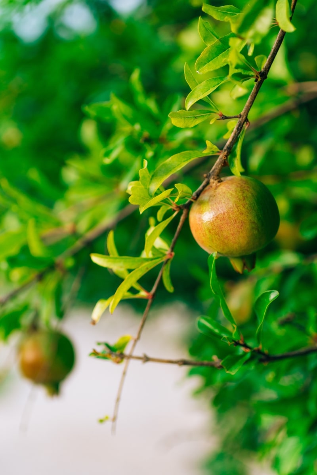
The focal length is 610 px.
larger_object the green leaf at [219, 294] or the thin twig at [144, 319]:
The thin twig
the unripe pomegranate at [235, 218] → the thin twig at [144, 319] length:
0.110 m
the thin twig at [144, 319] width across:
0.003 m
